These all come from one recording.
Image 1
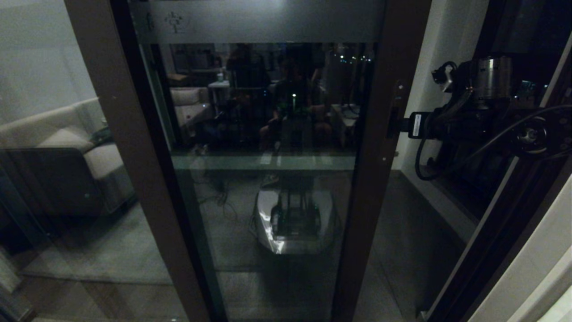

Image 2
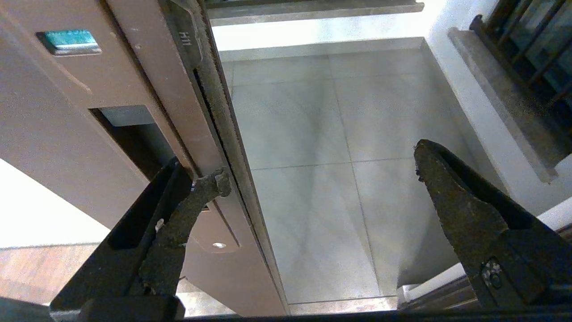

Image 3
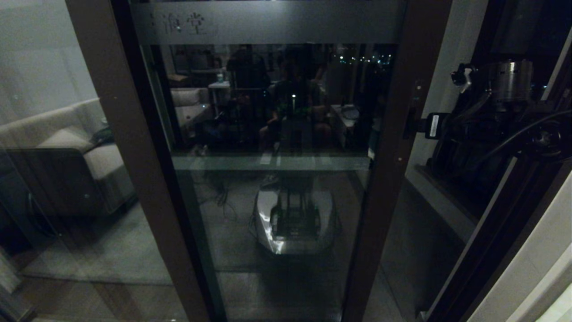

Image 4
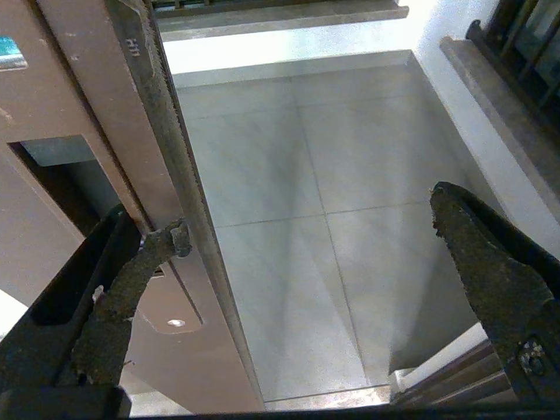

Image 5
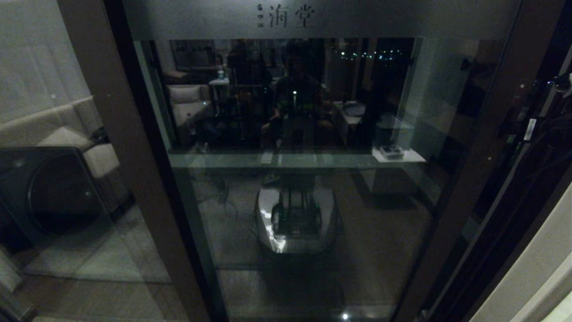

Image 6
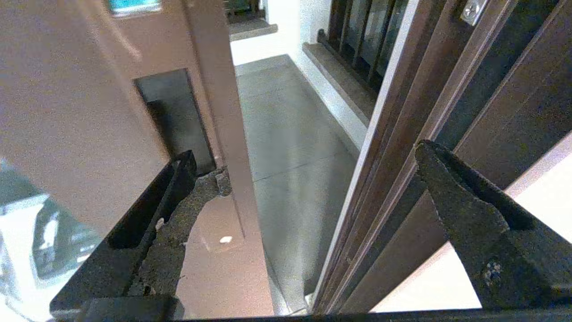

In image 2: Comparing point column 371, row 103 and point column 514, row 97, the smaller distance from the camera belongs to point column 514, row 97.
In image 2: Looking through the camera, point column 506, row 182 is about 1.134 m away.
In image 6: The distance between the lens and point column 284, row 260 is 1.157 m.
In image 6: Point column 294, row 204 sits 1.278 m from the camera.
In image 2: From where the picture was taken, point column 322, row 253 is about 1.143 m away.
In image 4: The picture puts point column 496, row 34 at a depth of 1.290 m.
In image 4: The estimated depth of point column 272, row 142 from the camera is 1.457 m.
